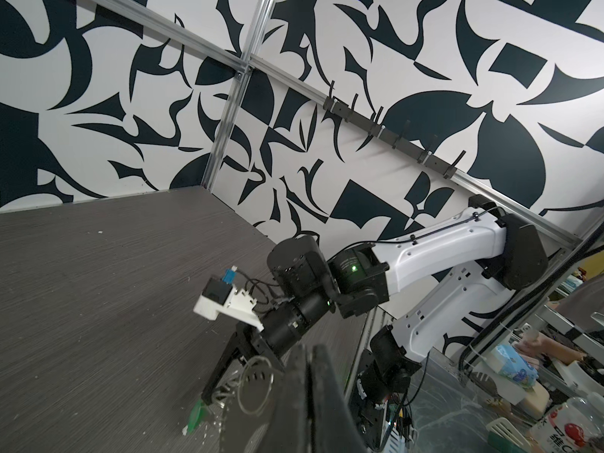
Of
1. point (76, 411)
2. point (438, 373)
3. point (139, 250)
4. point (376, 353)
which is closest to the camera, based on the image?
point (76, 411)

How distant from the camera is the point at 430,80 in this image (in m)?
0.639

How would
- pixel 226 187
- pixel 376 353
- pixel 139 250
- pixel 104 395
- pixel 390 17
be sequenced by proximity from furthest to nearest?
pixel 226 187 → pixel 390 17 → pixel 139 250 → pixel 376 353 → pixel 104 395

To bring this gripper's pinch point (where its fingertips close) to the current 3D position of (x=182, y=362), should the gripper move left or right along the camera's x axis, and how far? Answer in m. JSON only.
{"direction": "left", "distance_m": 0.198}

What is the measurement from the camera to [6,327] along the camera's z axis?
1.194ft

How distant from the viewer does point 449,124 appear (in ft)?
2.112

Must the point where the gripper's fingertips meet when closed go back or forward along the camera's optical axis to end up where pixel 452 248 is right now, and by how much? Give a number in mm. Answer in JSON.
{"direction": "forward", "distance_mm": 256}

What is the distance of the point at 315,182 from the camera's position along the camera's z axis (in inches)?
32.59

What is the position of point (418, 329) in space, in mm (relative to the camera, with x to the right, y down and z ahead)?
(197, 161, 428)

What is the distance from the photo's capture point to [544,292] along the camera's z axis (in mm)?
604

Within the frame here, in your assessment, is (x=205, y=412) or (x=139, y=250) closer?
(x=205, y=412)

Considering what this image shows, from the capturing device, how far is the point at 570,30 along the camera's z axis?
0.516m

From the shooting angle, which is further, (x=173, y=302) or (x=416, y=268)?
(x=173, y=302)

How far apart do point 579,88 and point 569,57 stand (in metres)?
0.068

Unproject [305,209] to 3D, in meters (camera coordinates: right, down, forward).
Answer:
(0.015, -0.056, 0.862)

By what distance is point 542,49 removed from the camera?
0.541 metres

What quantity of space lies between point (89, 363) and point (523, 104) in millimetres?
962

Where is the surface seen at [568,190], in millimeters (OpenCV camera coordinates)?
(629, -79, 577)

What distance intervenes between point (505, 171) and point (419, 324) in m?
0.462

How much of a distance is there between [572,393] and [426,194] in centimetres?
92.9

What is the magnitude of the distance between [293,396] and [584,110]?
0.833 metres

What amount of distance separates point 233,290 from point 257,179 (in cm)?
62.9

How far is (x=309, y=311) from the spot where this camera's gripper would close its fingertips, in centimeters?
25.7

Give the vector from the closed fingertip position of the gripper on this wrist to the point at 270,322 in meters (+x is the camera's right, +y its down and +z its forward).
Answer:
(-0.043, 0.073, 0.250)

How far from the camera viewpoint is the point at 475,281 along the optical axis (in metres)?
0.372

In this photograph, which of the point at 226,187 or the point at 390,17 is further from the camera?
the point at 226,187

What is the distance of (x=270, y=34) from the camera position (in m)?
0.782
